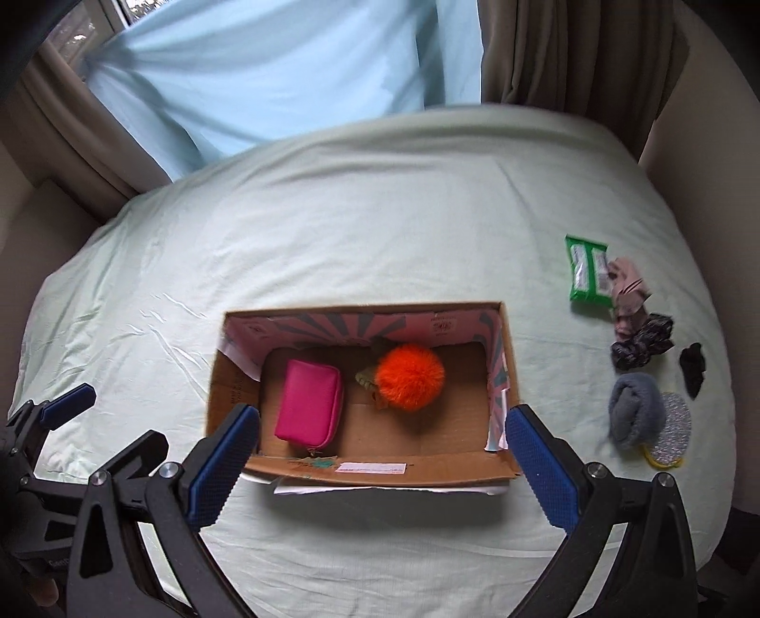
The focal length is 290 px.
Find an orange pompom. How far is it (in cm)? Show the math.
Location: (409, 377)
Edges: (382, 398), (437, 356)
Size in pixels = √((437 - 382)² + (398 - 356)²) = 69 px
Actual size ≈ 7.4 cm
Depth = focal length · actual size / size in pixels = 290 · 7.4 / 69 = 31.1 cm
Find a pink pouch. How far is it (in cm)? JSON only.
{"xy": [310, 410], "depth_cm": 31.5}
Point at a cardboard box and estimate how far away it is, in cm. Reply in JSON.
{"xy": [233, 385], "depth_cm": 31.9}
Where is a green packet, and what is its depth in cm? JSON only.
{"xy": [588, 275], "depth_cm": 32.6}
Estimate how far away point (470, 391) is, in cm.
33.1
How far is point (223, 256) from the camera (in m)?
0.496
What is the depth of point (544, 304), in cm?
35.4
